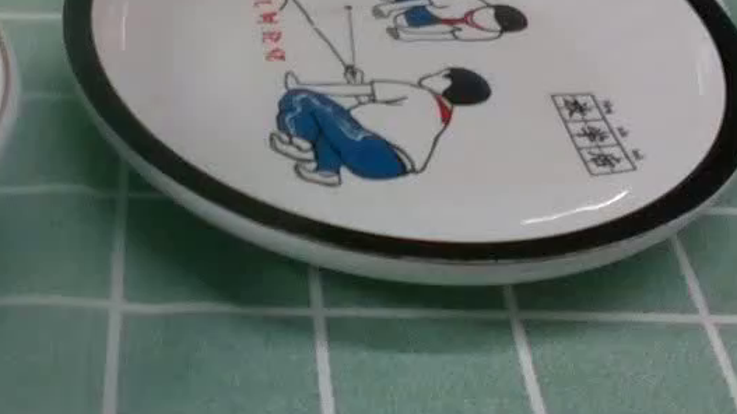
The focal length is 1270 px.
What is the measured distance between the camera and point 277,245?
293mm

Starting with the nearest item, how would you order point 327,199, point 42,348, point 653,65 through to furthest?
point 42,348, point 327,199, point 653,65

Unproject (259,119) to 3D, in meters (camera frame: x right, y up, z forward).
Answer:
(-0.030, 0.024, 0.345)

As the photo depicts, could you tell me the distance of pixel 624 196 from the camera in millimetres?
332

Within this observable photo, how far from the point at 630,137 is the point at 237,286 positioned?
0.122 meters

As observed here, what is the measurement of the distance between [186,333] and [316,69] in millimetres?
104

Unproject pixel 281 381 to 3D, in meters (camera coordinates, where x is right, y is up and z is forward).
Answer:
(-0.020, -0.039, 0.284)

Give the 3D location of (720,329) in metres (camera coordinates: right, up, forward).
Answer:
(0.087, -0.030, 0.315)

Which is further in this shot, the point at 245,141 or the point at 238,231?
the point at 245,141

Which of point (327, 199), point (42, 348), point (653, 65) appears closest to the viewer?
point (42, 348)

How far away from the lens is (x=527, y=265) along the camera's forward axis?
0.959 ft

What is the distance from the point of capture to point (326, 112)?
350mm

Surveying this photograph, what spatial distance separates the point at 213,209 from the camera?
293mm

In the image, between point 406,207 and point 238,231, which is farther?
point 406,207

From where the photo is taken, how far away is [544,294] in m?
0.317

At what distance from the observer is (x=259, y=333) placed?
29.5cm

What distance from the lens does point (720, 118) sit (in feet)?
1.135

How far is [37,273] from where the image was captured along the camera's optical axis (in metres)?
0.300

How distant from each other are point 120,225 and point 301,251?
5.2cm

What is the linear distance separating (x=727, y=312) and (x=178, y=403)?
0.457ft

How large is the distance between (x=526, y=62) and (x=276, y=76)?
0.076 metres

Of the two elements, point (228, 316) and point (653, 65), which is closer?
point (228, 316)

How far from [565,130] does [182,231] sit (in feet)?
0.368
